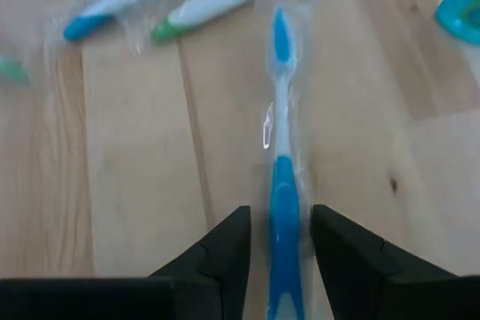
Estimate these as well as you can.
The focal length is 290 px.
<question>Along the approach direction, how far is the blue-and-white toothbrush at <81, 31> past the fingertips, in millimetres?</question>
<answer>roughly 46mm</answer>
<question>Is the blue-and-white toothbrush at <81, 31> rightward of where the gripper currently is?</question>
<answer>no</answer>
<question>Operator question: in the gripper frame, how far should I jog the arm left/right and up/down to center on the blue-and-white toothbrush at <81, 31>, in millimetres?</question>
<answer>91mm left, then 67mm up</answer>
